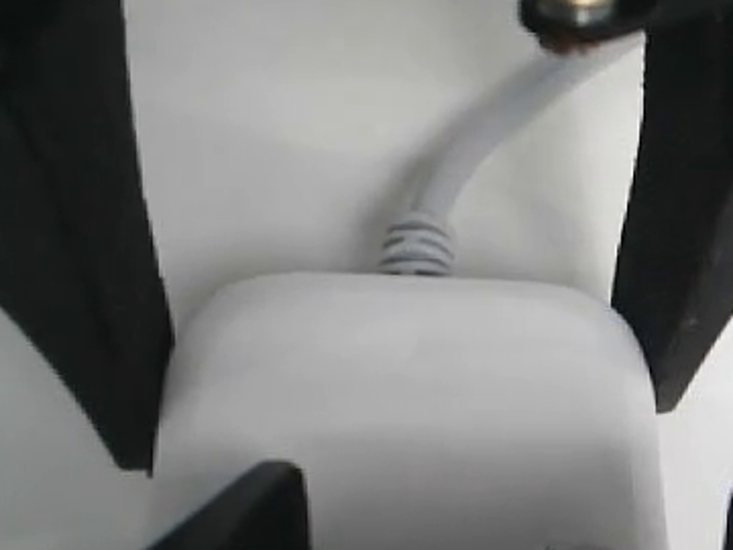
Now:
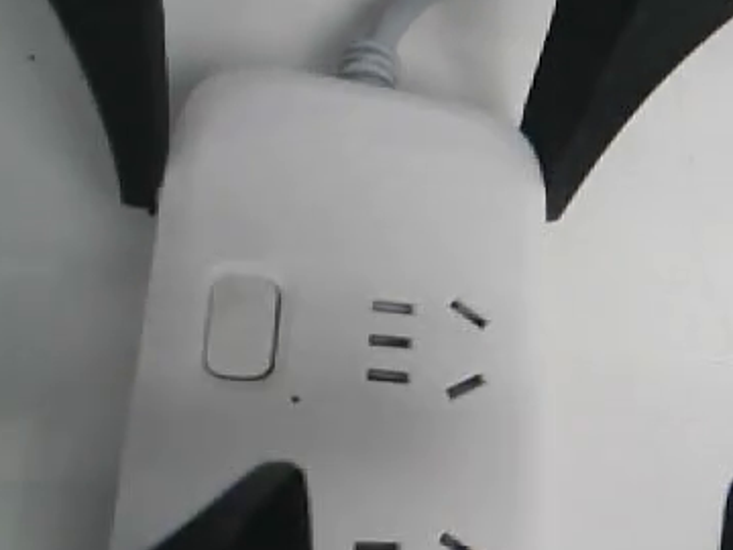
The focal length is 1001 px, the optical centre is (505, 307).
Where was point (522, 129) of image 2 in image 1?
[614, 306]
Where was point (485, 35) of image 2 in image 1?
[561, 176]
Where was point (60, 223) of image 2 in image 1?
[61, 487]
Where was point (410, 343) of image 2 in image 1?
out of view
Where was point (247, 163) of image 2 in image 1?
[263, 404]
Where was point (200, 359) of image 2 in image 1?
out of view
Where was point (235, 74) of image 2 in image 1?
[245, 288]
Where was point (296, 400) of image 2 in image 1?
out of view
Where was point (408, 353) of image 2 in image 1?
out of view
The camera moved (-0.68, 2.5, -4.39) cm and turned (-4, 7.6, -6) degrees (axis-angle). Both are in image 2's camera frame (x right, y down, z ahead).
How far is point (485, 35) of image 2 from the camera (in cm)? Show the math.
Match in image 1: (561, 176)
Lens distortion: small
With the camera's turn undone = (561, 176) rotated by (4, -7.6, 6) degrees = (445, 104)
Shift in y = 104 - 35 = 69 px
Pixels from centre = 104 - 307 = -203 px
Depth = (focal length * move down - pixels from centre * move ahead) / shift = (1001 * 2.5 - (-203) * (-4.39)) / 69 = (2502.5 - 891.17) / 69 = 1611.33 / 69 = 23.4 cm
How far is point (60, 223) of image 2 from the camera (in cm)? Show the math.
Match in image 1: (61, 487)
Lens distortion: small
With the camera's turn undone = (61, 487) rotated by (4, -7.6, 6) degrees = (-118, 369)
Shift in x = -118 - 60 = -178 px
Pixels from centre = -118 - 505 = -623 px
Depth = (focal length * move right - pixels from centre * move ahead) / shift = (1001 * (-0.68) - (-623) * (-4.39)) / (-178) = (-680.68 - 2734.97) / (-178) = -3415.65 / (-178) = 19.2 cm
